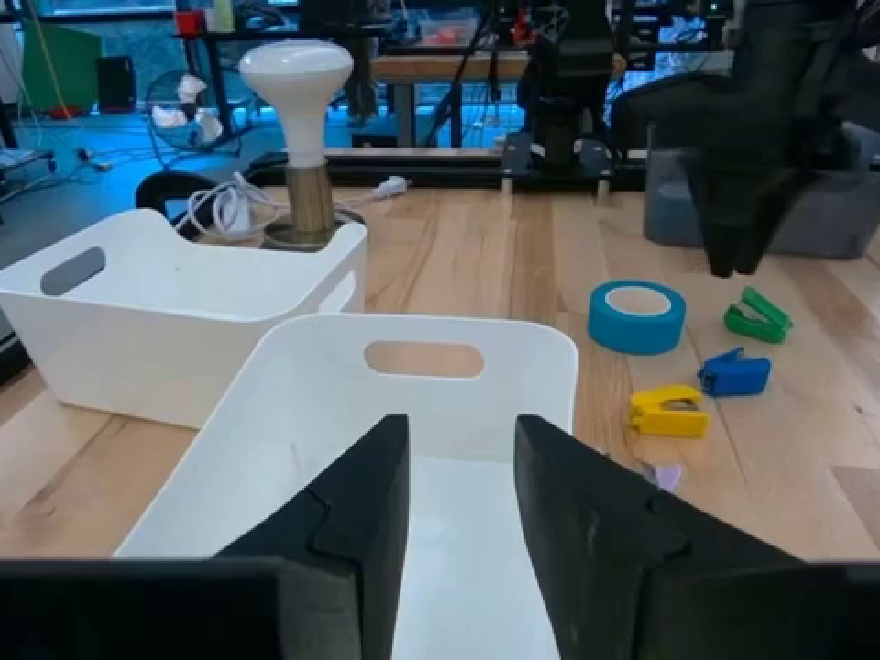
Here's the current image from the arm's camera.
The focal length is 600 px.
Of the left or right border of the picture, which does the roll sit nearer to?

Right.

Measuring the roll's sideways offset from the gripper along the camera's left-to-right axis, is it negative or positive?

Positive.

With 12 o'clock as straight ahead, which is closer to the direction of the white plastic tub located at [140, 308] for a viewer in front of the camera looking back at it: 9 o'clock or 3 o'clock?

3 o'clock.

